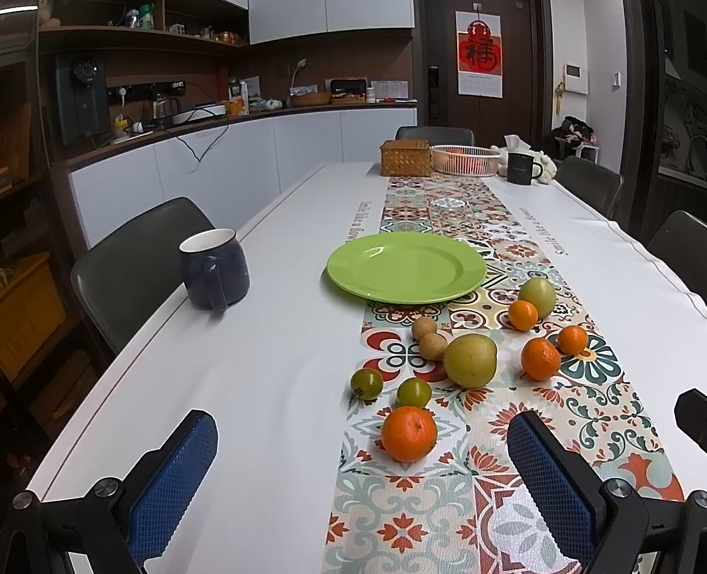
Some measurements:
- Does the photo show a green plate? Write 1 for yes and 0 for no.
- 1
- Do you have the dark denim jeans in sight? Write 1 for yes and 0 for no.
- 0
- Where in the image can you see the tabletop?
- column 252, row 383
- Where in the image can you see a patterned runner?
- column 412, row 532
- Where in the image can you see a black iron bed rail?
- No black iron bed rail visible
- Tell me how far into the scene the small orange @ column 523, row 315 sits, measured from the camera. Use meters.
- 0.355 m
